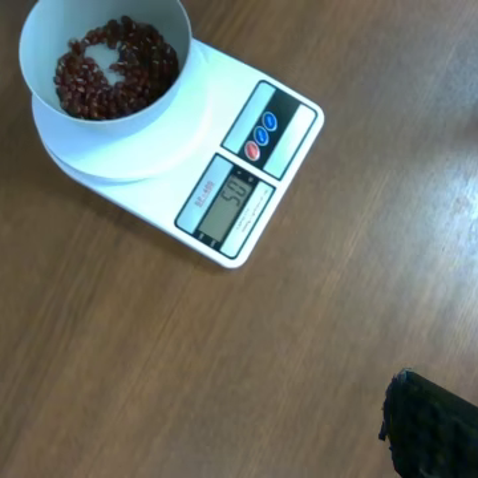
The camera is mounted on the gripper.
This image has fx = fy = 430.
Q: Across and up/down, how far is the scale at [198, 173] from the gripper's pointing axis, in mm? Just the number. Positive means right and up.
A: (5, -31)
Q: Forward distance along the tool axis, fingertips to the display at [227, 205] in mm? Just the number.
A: 244
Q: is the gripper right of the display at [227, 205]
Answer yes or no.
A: no
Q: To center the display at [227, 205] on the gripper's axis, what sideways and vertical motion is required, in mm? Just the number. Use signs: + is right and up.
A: (28, -53)
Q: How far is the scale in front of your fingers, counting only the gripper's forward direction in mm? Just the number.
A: 257
